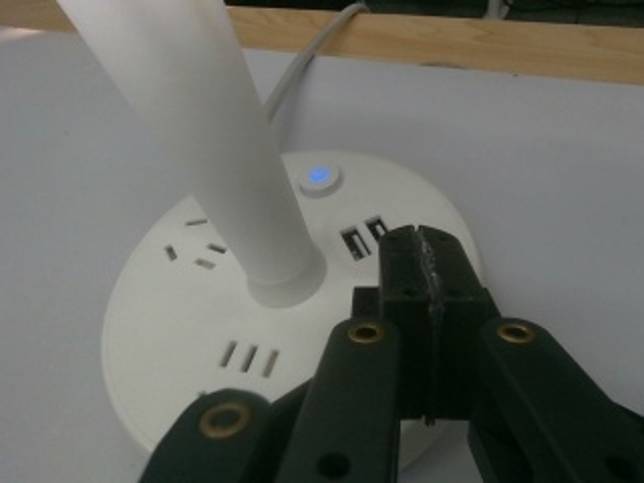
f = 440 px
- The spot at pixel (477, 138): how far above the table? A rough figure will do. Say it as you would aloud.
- zero centimetres
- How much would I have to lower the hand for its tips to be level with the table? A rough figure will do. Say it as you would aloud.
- five centimetres
